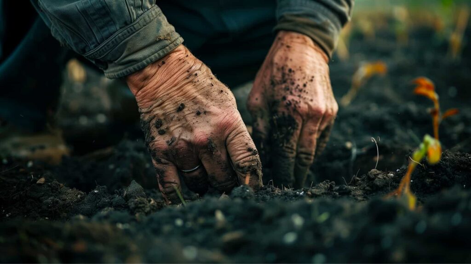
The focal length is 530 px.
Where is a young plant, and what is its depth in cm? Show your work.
Location: (427, 142)
Edges: (409, 208), (433, 83)
Span in pixels = √((433 − 409)² + (208 − 83)²) = 127 px
Actual span ≈ 12.0 cm
Depth = focal length × actual span / span in pixels = 530 × 12.0 / 127 = 50.1 cm
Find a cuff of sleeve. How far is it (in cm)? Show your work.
Location: (135, 45)
Edges: (98, 66), (172, 26)
Span in pixels = √((172 − 98)² + (66 − 26)²) = 84 px
Actual span ≈ 9.1 cm
Depth = focal length × actual span / span in pixels = 530 × 9.1 / 84 = 57.4 cm
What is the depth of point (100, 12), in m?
0.556
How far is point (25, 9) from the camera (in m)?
0.812
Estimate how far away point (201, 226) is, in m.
0.451
